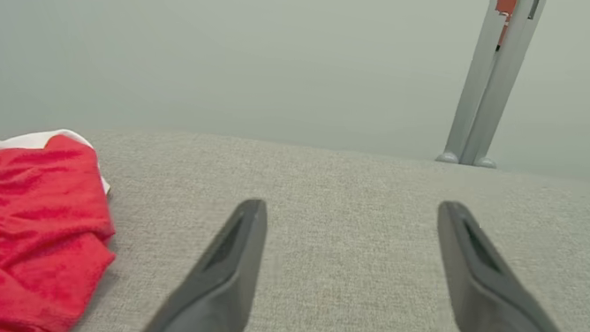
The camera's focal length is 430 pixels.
Prompt: How far back from the lens is the metal post located at column 512, row 40 in centimetres?
Response: 61.3 cm

Prompt: What distance separates the point at column 582, row 188 from the metal post located at column 512, row 40 in centimetres?
Response: 31.4 cm

Prompt: Let me know the depth of the point at column 582, row 188. Give it in centimetres.
Response: 38.1 cm

Prompt: Please report the distance between the lens and the point at column 184, row 41. Give it in centimetres.
Response: 65.8 cm

Prompt: Estimate how far from the lens the point at column 186, row 304 is. Give it in centimetres.
Response: 7.5 cm

Prompt: Can you tell how far the point at column 58, row 208 is from the camera in centimetres?
Response: 23.2 cm

Prompt: Does the point at column 353, row 139 fall at a range of less than 200 cm from the camera? (Y/N)
Response: Y

Prompt: Compute the depth of the point at column 291, row 188 in camera coordinates. Give it in centimetres.
Response: 32.3 cm

